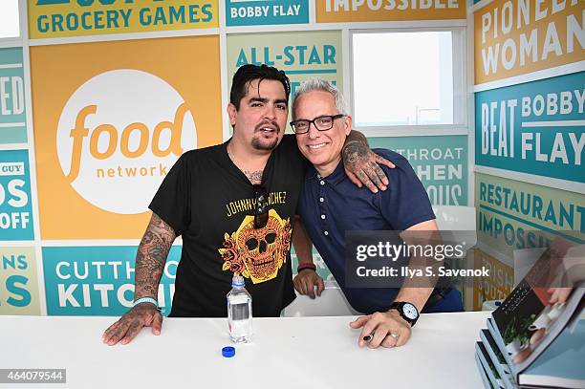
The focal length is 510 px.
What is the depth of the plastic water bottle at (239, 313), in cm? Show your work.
Edges: (238, 274), (241, 343)
Physical size ≈ 19.3 cm
Size in the image = √((241 - 238)² + (343 - 274)²) = 69 px
Depth = focal length × physical size / size in the image = 510 × 19.3 / 69 = 142.7 cm
